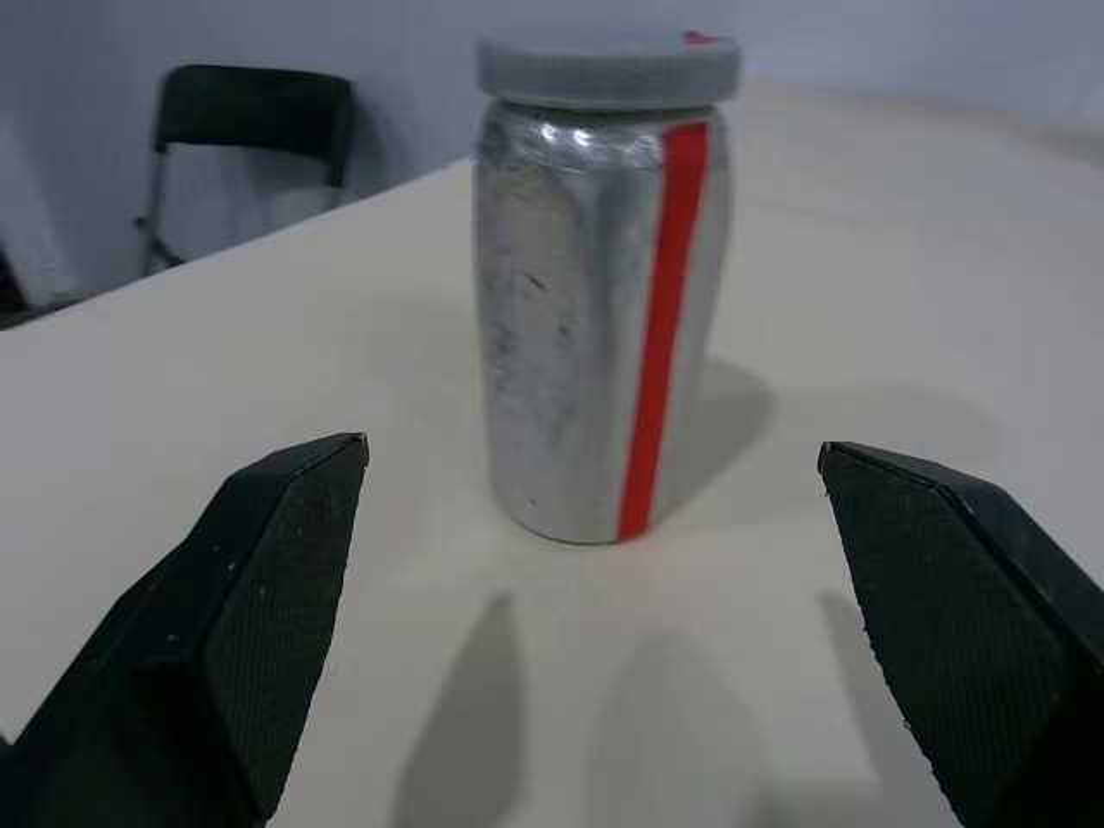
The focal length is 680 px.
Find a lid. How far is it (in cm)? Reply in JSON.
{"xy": [608, 68], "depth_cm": 12.1}
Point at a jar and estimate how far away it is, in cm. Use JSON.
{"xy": [597, 326], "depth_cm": 14.3}
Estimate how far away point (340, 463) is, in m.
0.092
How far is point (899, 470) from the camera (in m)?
0.085
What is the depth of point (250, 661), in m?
0.064
